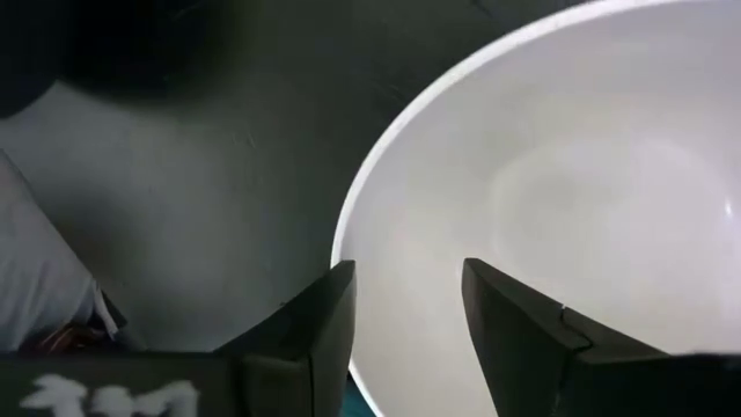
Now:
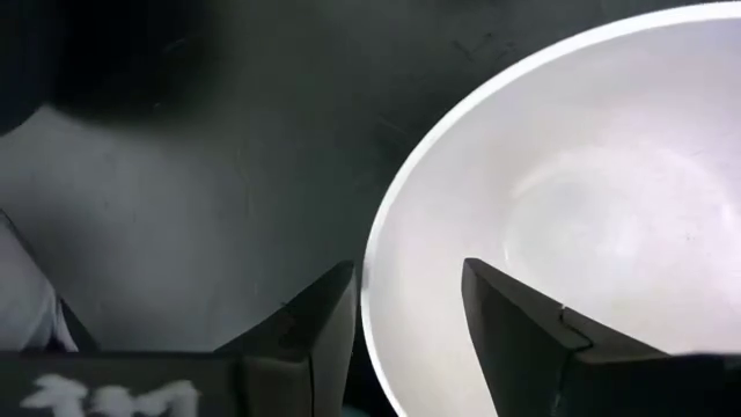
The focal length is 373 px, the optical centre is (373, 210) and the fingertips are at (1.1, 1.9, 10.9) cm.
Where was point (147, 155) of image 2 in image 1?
[161, 134]
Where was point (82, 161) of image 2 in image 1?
[100, 140]
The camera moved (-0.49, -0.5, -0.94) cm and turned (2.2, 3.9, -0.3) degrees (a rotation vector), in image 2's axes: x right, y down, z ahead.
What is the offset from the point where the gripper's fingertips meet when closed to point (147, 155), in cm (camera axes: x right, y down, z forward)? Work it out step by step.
Same point in image 1: (161, 134)
Lens distortion: small
With the camera's turn undone = (161, 134) rotated by (-2.2, -3.9, 0.3) degrees = (128, 145)
Disparity in x = 128 - 147 = -19 px
Pixels from centre = 128 - 373 = -245 px
Depth = (focal length × move right - pixels from centre × move ahead) / disparity = (373 × (-0.49) - (-245) × (-0.94)) / (-19) = (-182.77 - 230.3) / (-19) = -413.07 / (-19) = 21.7 cm
Right of the camera ≈ -13.3 cm
Down from the camera ≈ -3.2 cm
Offset = (right, down, depth) - fingertips = (-13.3, -3.2, 21.7) - (1.1, 1.9, 10.9) = (-14.4, -5.1, 10.8) cm
If I closed now, would that point be between the fingertips? no
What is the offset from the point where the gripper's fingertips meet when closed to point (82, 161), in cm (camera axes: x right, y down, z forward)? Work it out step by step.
Same point in image 1: (100, 140)
Lens distortion: small
With the camera's turn undone = (100, 140) rotated by (-2.2, -3.9, 0.3) degrees = (61, 150)
Disparity in x = 61 - 82 = -21 px
Pixels from centre = 61 - 373 = -312 px
Depth = (focal length × move right - pixels from centre × move ahead) / disparity = (373 × (-0.49) - (-312) × (-0.94)) / (-21) = (-182.77 - 293.28) / (-21) = -476.05 / (-21) = 22.7 cm
Right of the camera ≈ -17.9 cm
Down from the camera ≈ -3.0 cm
Offset = (right, down, depth) - fingertips = (-17.9, -3.0, 22.7) - (1.1, 1.9, 10.9) = (-19.0, -4.9, 11.8) cm
If I closed now, would that point be between the fingertips? no
